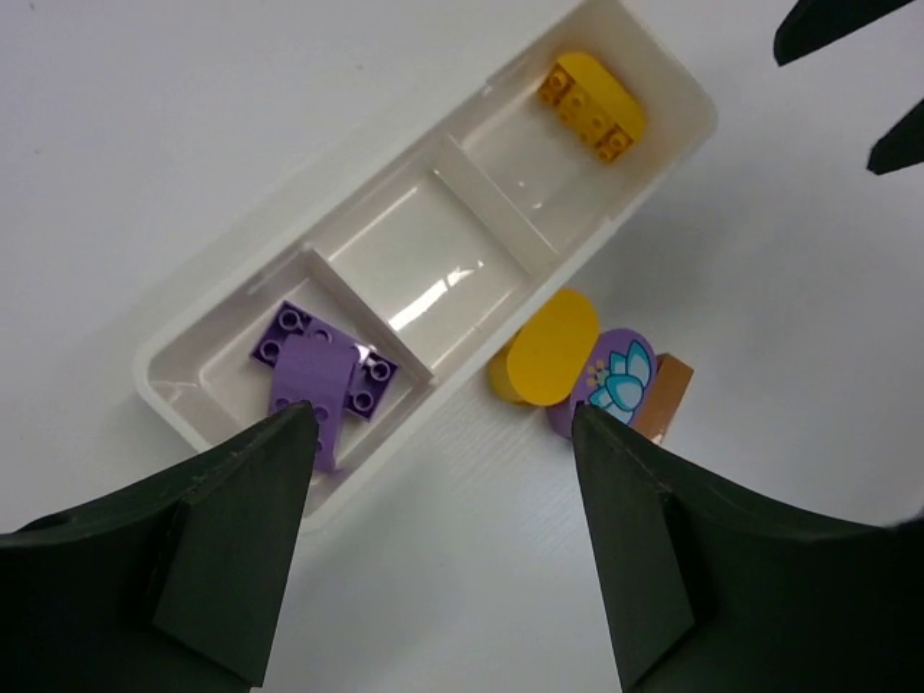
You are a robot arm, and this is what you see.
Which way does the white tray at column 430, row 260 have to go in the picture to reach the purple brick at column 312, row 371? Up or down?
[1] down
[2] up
1
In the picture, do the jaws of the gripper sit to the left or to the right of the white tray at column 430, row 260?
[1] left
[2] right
2
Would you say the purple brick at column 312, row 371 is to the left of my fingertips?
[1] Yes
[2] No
1
